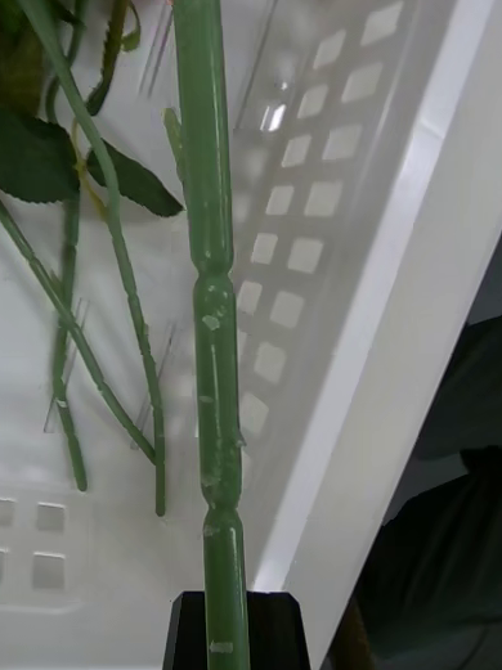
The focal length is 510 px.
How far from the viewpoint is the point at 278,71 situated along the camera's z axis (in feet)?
0.876

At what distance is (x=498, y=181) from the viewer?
0.342 m

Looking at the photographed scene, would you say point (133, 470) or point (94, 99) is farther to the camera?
point (133, 470)

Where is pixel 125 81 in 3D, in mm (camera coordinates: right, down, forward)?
(-60, -121, 242)

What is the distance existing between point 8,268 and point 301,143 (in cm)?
15.4

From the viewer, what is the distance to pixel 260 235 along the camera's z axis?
0.874 feet

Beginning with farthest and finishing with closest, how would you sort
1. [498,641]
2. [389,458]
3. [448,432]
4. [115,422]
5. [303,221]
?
[498,641]
[448,432]
[389,458]
[115,422]
[303,221]

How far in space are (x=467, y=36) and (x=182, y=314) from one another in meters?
0.172

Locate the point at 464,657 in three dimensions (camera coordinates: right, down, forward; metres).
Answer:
(0.657, 0.997, 1.535)

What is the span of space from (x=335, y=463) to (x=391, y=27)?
246 millimetres

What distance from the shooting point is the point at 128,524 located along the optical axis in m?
0.265

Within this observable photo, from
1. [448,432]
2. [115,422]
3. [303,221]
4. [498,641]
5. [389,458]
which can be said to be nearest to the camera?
[303,221]

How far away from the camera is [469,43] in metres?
0.189

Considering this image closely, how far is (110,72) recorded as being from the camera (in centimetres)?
23.3

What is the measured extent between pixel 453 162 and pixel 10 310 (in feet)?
0.903

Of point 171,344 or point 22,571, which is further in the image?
point 171,344

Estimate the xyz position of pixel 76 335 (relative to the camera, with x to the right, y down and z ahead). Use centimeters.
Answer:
(-8.8, 0.0, 25.2)

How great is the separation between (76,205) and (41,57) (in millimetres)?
62

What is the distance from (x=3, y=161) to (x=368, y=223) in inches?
5.50

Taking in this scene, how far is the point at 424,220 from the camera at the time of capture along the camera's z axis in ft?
1.071

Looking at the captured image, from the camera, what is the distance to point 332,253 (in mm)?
209

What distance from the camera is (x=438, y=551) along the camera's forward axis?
65.7 centimetres

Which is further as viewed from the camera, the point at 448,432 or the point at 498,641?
the point at 498,641
